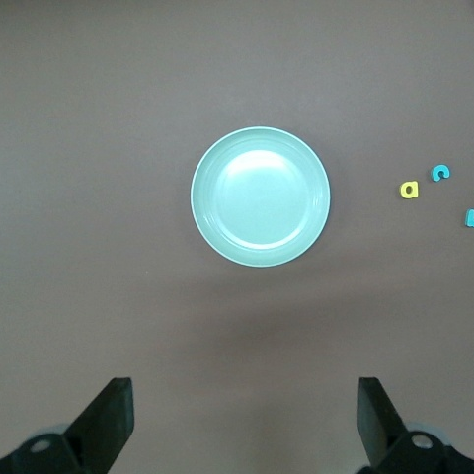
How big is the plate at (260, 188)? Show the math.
Real span ≈ 19.7 cm
Edge pixels: (260, 126), (260, 266)
Span in the image = 266 − 126 = 140 px
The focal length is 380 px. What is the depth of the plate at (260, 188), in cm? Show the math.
Distance from the camera = focal length × real span / span in the image = 380 × 19.7 / 140 = 53.5 cm
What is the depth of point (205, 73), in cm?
54.2
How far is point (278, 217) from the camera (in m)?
0.57
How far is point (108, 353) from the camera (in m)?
0.61
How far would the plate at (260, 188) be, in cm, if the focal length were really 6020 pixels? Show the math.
Distance from the camera = focal length × real span / span in the image = 6020 × 19.7 / 140 = 847.1 cm
